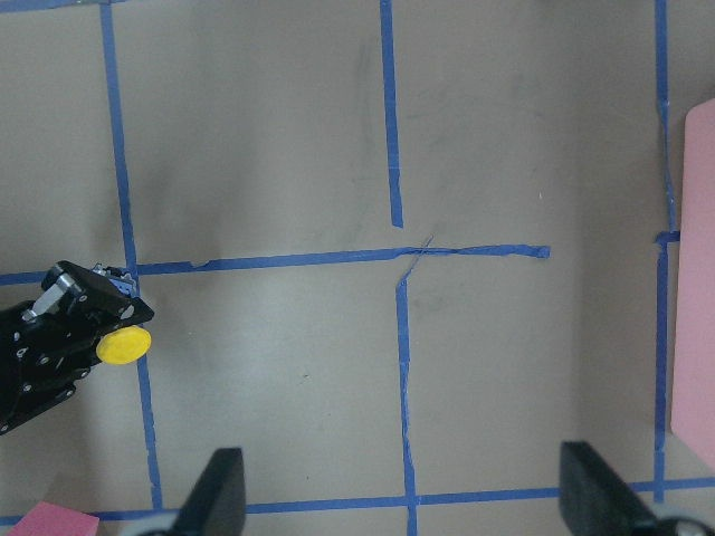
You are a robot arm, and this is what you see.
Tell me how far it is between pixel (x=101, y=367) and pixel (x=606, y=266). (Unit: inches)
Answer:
About 18.4 inches, straight-line.
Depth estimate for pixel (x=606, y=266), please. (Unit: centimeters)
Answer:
46.4 centimeters from the camera.
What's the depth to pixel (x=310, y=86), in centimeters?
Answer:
Somewhere near 44.8 centimeters.
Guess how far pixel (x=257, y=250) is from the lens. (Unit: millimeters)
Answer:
It's roughly 464 millimeters from the lens.
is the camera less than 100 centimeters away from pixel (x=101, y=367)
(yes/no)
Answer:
Yes
